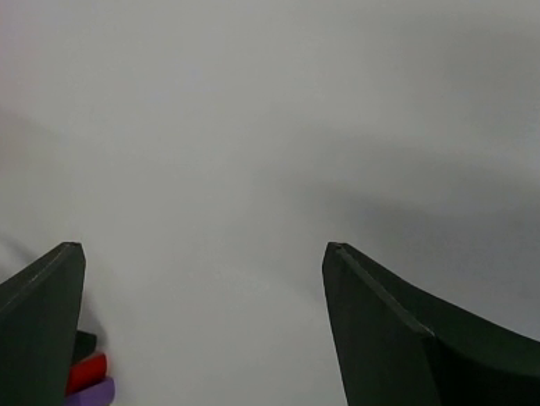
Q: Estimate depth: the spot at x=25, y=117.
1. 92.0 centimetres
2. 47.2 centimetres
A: 2. 47.2 centimetres
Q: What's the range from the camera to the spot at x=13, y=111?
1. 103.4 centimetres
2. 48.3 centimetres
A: 2. 48.3 centimetres
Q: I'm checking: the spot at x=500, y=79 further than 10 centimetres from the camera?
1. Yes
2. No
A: 1. Yes
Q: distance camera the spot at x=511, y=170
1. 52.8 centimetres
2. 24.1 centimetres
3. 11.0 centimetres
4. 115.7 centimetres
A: 2. 24.1 centimetres
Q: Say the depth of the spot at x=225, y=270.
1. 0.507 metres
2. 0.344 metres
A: 2. 0.344 metres
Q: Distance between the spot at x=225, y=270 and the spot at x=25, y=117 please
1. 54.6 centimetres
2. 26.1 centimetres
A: 2. 26.1 centimetres
